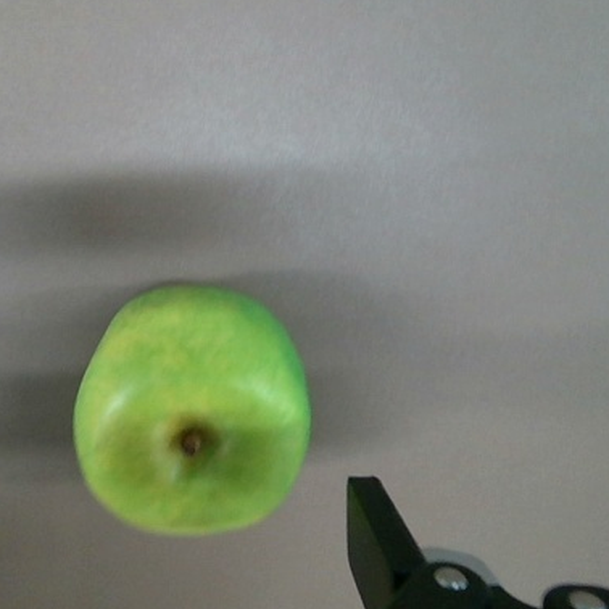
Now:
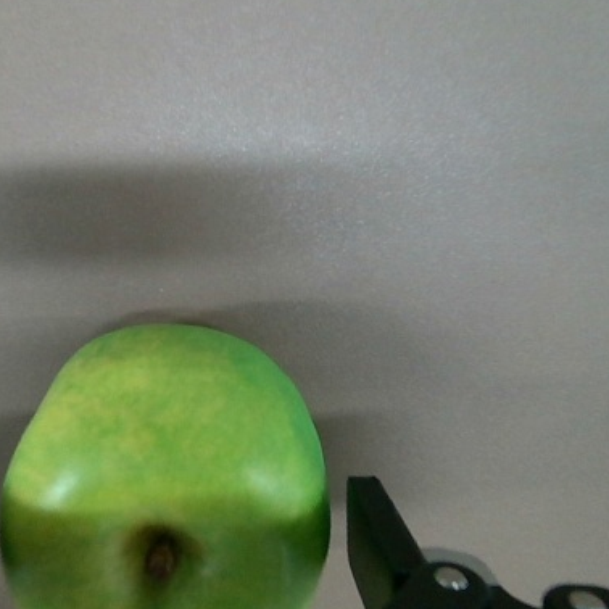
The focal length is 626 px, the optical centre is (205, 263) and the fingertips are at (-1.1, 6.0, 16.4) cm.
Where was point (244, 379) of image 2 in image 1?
[247, 319]
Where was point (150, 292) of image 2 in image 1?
[173, 265]
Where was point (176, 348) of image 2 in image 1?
[198, 299]
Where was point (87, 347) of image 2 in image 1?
[132, 302]
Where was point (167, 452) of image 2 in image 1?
[195, 365]
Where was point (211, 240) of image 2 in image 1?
[219, 227]
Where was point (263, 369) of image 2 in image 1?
[260, 314]
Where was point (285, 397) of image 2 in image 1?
[277, 331]
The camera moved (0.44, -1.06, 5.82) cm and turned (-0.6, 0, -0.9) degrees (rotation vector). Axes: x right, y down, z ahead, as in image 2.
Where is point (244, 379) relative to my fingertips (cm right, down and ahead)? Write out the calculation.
Match in image 1: (247, 319)
Lens distortion: small
Without the rotation = (247, 319) rotated by (0.6, 0, 0.9) degrees = (246, 313)
Disparity in y = 313 - 379 = -66 px
Pixels from centre = 313 - 263 = 50 px
Depth = (focal length * move down - pixels from centre * move ahead) / disparity = (626 * (-1.06) - 50 * 5.82) / (-66) = (-663.56 - 291) / (-66) = -954.56 / (-66) = 14.5 cm
Right of the camera = (x - centre x) * depth / focal length = (244 - 205) * 14.5 / 626 = 0.9 cm
Down from the camera = (y - centre y) * depth / focal length = (379 - 263) * 14.5 / 626 = 2.7 cm
Offset = (right, down, depth) - fingertips = (0.9, 2.7, 14.5) - (-1.1, 6.0, 16.4) = (2.0, -3.3, -1.9) cm
If I closed now, would that point be between the fingertips? no
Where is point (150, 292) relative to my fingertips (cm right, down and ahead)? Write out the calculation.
Match in image 1: (173, 265)
Lens distortion: small
Without the rotation = (173, 265) rotated by (0.6, 0, 0.9) degrees = (173, 258)
Disparity in y = 258 - 292 = -34 px
Pixels from centre = 258 - 263 = -5 px
Depth = (focal length * move down - pixels from centre * move ahead) / disparity = (626 * (-1.06) - (-5) * 5.82) / (-34) = (-663.56 - (-29.1)) / (-34) = -634.46 / (-34) = 18.7 cm
Right of the camera = (x - centre x) * depth / focal length = (150 - 205) * 18.7 / 626 = -1.6 cm
Down from the camera = (y - centre y) * depth / focal length = (292 - 263) * 18.7 / 626 = 0.9 cm
Offset = (right, down, depth) - fingertips = (-1.6, 0.9, 18.7) - (-1.1, 6.0, 16.4) = (-0.5, -5.1, 2.3) cm
If I closed now, would that point be between the fingertips? no
